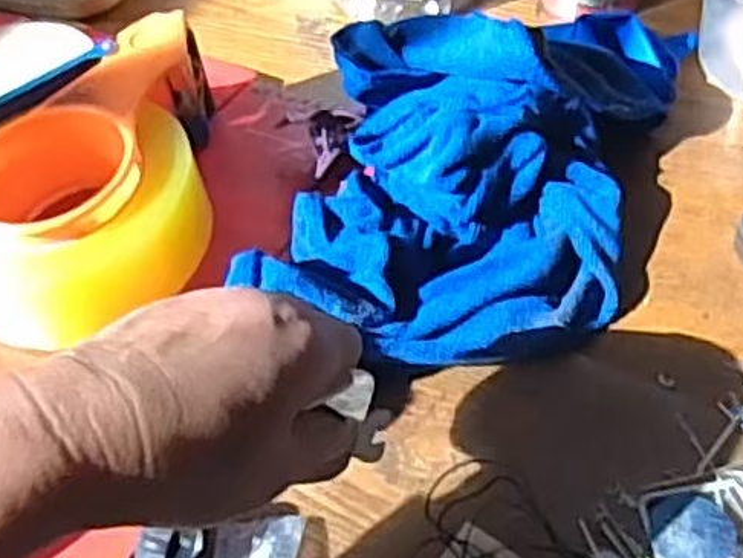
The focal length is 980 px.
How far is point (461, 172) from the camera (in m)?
0.435
